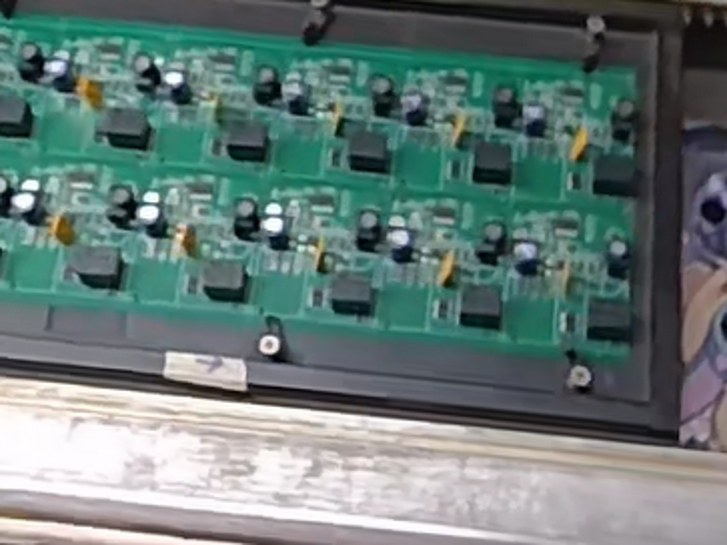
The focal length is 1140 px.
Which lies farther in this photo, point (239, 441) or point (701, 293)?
point (701, 293)

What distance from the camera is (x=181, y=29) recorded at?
1.659 ft

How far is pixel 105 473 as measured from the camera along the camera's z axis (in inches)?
16.10

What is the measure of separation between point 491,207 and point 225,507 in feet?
0.539

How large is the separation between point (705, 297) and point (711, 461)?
0.130 metres

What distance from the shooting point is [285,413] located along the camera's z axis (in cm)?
42.3

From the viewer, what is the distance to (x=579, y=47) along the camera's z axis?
0.496 metres

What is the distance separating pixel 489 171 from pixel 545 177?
0.025 metres

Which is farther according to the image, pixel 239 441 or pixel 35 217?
pixel 35 217

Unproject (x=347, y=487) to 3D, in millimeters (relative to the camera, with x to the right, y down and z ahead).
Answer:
(-6, 77, 407)

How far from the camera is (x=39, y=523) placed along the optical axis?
41.2 cm

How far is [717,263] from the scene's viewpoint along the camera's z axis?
533mm

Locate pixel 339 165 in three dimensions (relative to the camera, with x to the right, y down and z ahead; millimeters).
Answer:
(-10, -44, 473)

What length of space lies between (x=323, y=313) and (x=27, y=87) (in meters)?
0.163

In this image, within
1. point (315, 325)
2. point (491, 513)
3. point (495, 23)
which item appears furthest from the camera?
point (495, 23)

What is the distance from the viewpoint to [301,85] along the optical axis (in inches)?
18.98

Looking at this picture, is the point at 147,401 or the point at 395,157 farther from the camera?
the point at 395,157

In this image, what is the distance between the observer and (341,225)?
463 mm

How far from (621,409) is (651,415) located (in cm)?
1.1

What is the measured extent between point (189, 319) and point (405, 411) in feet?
0.300

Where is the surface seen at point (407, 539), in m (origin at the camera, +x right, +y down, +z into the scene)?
(0.016, 0.095, 0.402)

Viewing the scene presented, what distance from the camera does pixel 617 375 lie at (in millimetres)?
436

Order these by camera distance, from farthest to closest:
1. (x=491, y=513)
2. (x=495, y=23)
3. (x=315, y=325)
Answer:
(x=495, y=23)
(x=315, y=325)
(x=491, y=513)
